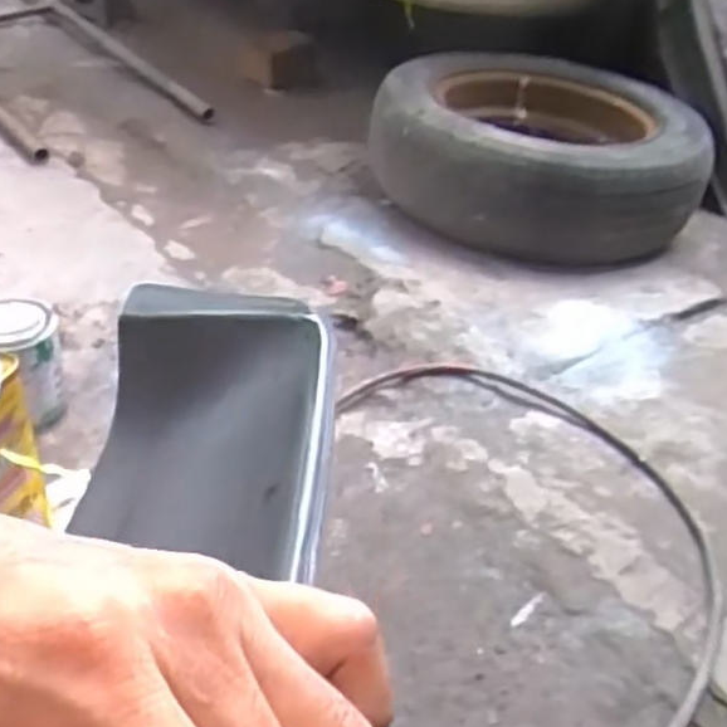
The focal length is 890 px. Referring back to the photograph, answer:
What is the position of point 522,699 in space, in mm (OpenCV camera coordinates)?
(149, 315, 835)

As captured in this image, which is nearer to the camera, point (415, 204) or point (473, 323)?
point (473, 323)

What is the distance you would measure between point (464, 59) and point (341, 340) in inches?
30.82

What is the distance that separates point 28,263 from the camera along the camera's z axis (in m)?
1.324

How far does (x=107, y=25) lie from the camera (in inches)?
88.74

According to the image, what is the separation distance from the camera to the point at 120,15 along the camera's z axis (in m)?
2.231

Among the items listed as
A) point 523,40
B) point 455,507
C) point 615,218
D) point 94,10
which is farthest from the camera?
point 94,10

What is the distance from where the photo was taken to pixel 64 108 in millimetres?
1820

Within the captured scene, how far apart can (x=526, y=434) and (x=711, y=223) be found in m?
0.814

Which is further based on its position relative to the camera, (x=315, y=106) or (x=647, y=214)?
(x=315, y=106)

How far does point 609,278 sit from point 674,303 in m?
0.110

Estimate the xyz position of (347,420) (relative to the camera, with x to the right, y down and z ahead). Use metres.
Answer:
(-0.019, 0.070, 1.088)

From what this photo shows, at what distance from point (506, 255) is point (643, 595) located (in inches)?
26.55

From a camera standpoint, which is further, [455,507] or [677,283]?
[677,283]

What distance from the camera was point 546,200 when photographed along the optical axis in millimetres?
1352

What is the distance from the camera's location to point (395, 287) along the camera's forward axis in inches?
51.29

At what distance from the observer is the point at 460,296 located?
1305 mm

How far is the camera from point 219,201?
1.542m

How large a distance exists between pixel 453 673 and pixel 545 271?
2.542ft

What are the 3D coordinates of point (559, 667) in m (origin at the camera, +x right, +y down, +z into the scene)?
(0.189, 0.294, 0.864)

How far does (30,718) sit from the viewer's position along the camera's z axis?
0.456ft

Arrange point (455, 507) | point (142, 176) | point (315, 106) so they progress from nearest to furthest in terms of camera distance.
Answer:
point (455, 507)
point (142, 176)
point (315, 106)

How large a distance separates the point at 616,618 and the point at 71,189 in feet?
3.731
